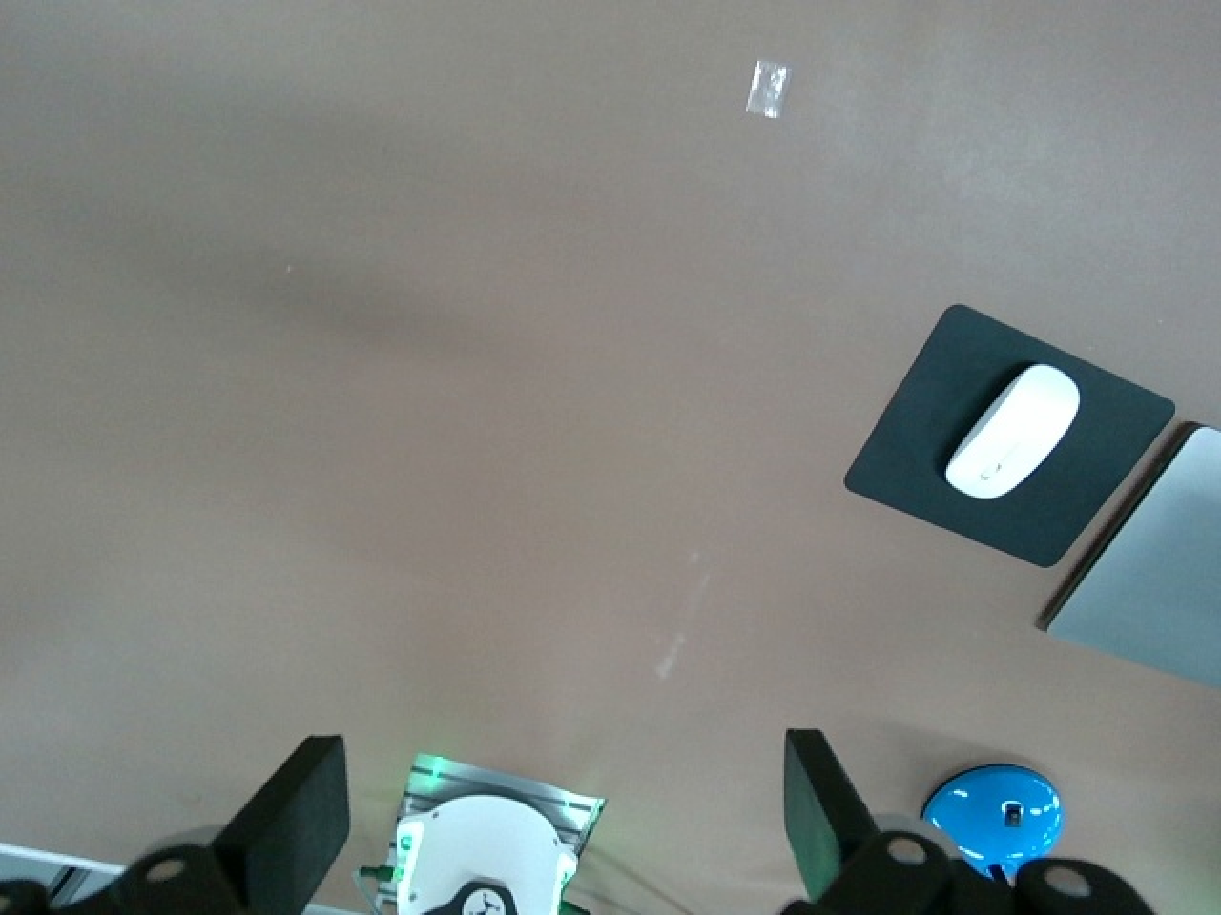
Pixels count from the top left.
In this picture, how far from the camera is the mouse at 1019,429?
54.0 cm

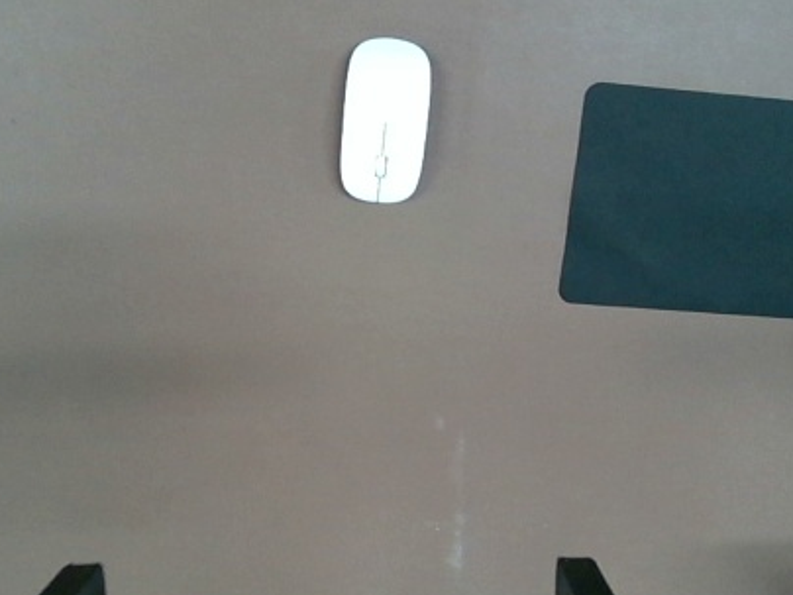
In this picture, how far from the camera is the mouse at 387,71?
52.0 cm

